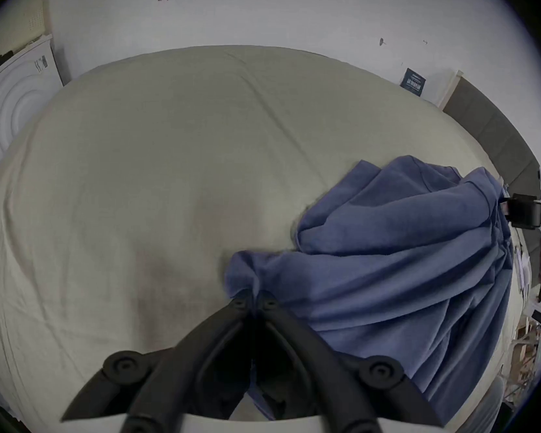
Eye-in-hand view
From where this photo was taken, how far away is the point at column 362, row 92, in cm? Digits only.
30.1

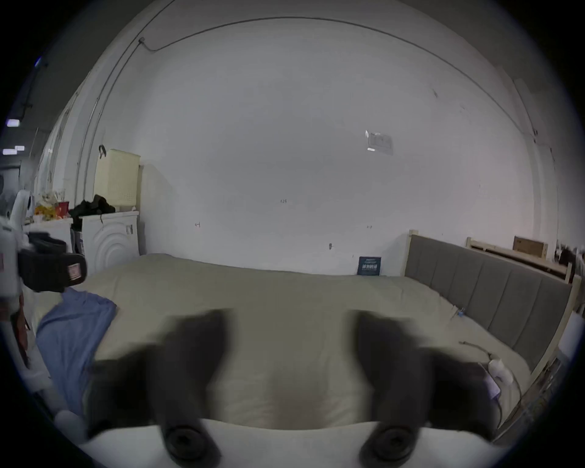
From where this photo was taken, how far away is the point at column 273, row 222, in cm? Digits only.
115.5

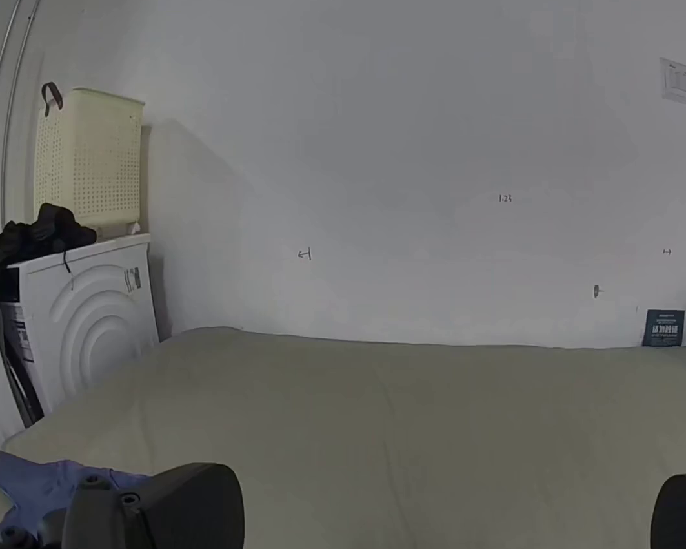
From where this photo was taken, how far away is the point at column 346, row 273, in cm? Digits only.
120.8

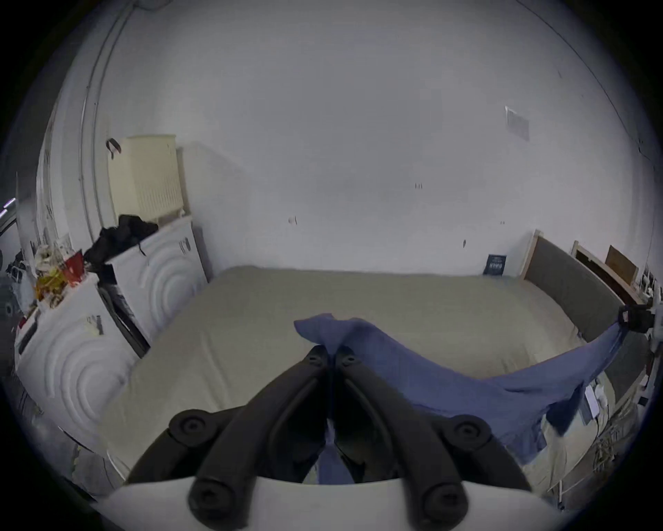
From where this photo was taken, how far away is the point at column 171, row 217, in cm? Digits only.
84.7

